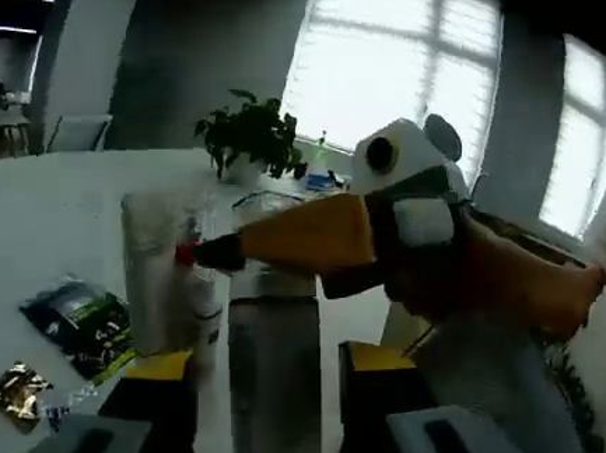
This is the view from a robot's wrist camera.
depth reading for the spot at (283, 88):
2.39 meters.
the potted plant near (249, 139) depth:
0.92 meters.
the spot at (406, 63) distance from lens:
2.07 meters.
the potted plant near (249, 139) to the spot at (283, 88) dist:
1.74 meters.
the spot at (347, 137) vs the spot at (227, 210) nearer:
The spot at (227, 210).
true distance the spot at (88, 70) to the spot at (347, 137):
2.49 meters.
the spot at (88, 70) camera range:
1.93 meters.
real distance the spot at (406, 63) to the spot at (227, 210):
2.13 meters.
